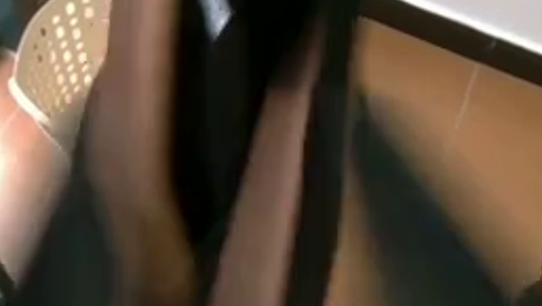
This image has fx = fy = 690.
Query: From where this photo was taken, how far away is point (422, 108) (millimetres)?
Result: 1432 millimetres
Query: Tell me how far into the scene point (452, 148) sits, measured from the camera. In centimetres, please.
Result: 139.2 centimetres
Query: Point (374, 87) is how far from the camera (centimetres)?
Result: 145.6 centimetres
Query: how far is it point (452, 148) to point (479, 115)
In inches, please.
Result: 4.1 inches
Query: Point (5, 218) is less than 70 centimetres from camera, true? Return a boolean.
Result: False
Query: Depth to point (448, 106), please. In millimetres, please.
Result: 1440 millimetres
